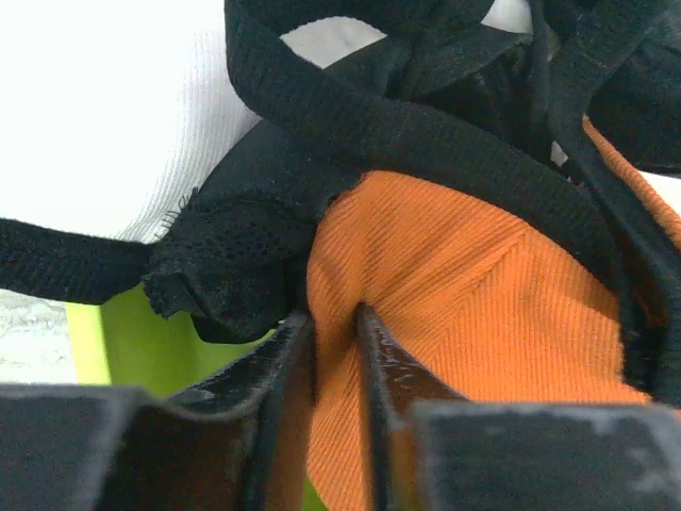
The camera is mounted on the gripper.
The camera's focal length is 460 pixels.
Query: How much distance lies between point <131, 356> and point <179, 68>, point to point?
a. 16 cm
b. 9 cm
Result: b.
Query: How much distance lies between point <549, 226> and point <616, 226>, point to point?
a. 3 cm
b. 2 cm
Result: b.
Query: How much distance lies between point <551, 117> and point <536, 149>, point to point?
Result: 1 cm
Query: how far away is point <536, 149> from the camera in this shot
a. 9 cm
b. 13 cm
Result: b.
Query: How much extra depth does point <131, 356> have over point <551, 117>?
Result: 2 cm
